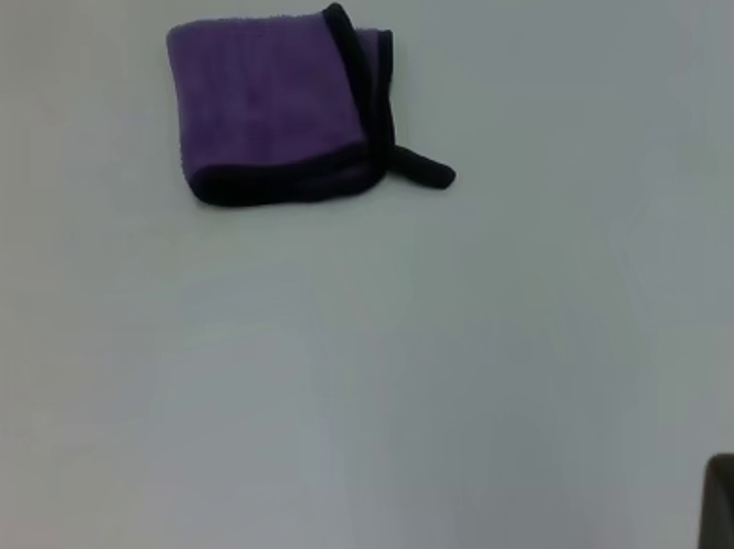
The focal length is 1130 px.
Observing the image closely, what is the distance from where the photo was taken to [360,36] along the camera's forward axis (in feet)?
2.010

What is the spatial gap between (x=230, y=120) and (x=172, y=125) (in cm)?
4.3

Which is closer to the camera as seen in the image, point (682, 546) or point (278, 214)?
point (682, 546)

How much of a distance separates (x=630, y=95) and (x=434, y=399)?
213mm

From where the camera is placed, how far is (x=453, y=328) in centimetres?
53.9

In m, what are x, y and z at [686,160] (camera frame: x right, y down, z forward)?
(0.168, -0.060, 0.590)

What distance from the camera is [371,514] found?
492 mm

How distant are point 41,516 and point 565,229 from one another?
278 mm

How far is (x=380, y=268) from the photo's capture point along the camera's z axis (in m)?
0.556

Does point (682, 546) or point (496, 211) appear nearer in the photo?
point (682, 546)

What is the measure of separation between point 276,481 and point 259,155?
163 mm

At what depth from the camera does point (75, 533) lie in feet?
1.607

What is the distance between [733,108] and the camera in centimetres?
60.8

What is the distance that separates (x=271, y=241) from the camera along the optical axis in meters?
0.564

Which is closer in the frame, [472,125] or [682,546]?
[682,546]

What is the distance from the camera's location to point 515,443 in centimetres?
50.9

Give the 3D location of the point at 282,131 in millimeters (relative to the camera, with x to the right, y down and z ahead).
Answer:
(-43, -73, 573)

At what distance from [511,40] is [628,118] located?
82mm

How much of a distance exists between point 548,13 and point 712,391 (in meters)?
0.244

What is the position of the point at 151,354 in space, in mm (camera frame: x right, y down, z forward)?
(-100, 37, 533)

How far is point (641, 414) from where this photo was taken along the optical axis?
51.6 cm
